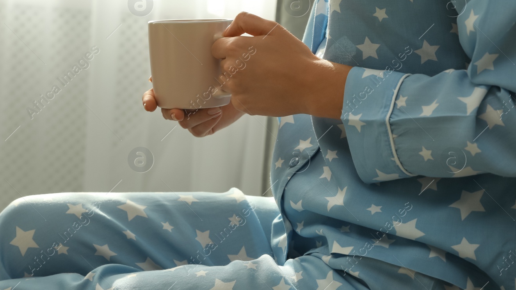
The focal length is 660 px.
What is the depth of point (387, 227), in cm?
66.9
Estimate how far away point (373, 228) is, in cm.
67.7
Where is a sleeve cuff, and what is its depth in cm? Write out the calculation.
Pixel: (372, 123)
Endpoints: (367, 68), (377, 181)
Span in the image = sqrt((377 - 367)^2 + (181 - 68)^2) = 113 px
Physical span: about 11.1 cm
Depth = focal length * physical span / span in the image = 660 * 11.1 / 113 = 64.8 cm
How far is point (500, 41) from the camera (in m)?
0.619
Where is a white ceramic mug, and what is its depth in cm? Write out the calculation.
Pixel: (186, 63)
Endpoints: (180, 19), (193, 108)
Span in the image = sqrt((193 - 180)^2 + (108 - 19)^2) = 90 px
Physical span: about 10.1 cm
Depth = focal length * physical span / span in the image = 660 * 10.1 / 90 = 74.1 cm
